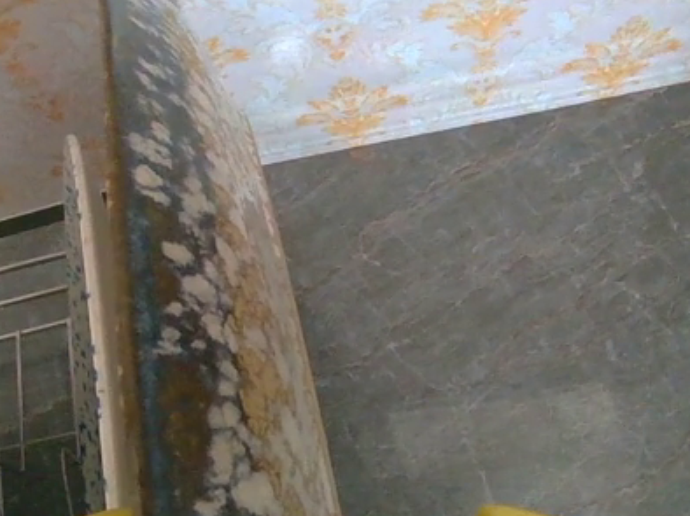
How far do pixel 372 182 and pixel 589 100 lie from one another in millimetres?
131

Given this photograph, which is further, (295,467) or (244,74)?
(244,74)

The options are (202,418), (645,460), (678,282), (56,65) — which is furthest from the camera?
(678,282)

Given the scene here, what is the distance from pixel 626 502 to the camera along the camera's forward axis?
0.324m

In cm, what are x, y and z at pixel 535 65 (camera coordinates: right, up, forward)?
(9.7, 9.9, 36.0)

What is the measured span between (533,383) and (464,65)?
0.539 feet

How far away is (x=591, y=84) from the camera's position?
1.261ft

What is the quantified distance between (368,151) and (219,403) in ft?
1.098

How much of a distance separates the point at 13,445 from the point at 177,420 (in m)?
0.346

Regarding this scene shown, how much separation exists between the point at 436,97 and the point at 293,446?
308 mm

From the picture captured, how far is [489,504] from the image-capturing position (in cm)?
33.0

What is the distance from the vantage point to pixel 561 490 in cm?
32.8

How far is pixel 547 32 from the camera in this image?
1.109 ft

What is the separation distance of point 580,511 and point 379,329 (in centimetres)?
13.1

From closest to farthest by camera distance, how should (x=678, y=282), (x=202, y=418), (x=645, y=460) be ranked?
(x=202, y=418)
(x=645, y=460)
(x=678, y=282)

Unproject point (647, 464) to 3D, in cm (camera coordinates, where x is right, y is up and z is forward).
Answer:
(14.3, -9.9, 32.8)

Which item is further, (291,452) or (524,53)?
(524,53)

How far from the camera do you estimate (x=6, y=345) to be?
15.15 inches

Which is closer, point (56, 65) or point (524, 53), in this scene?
point (56, 65)

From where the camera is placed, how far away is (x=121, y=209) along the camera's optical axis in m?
0.083

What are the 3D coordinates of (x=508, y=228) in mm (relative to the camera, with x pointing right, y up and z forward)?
(88, 16, 376)

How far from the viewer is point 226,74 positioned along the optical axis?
328mm

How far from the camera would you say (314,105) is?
36.4 centimetres
